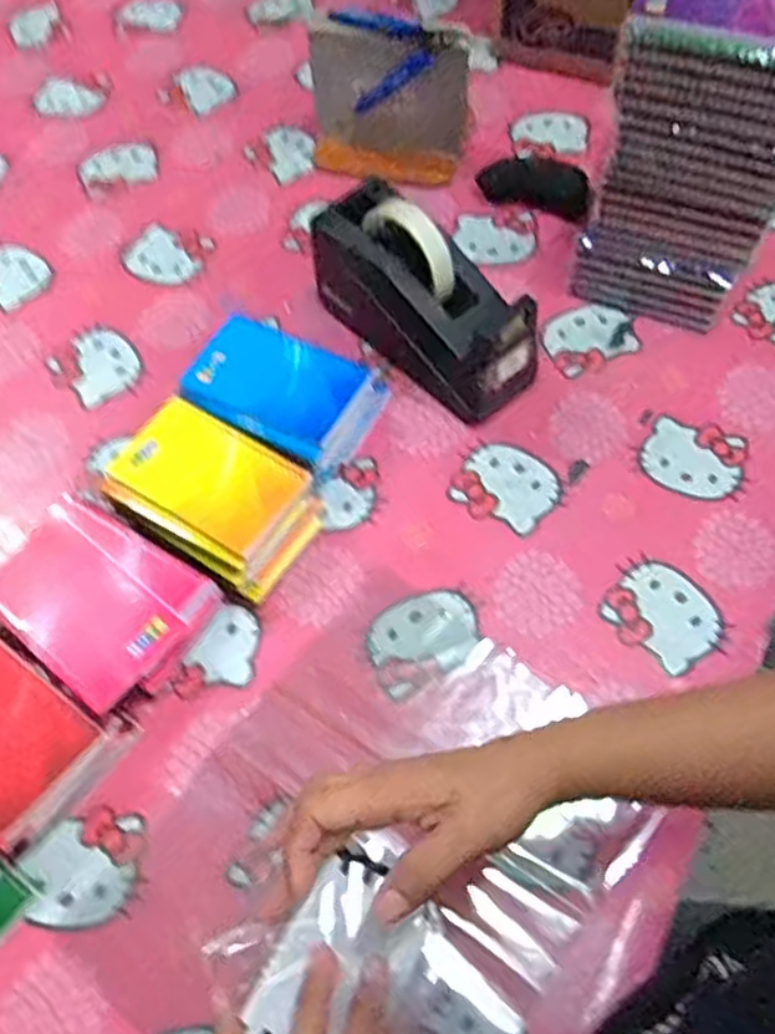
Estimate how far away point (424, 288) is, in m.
0.632
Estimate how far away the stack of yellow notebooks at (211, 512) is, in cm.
61.9
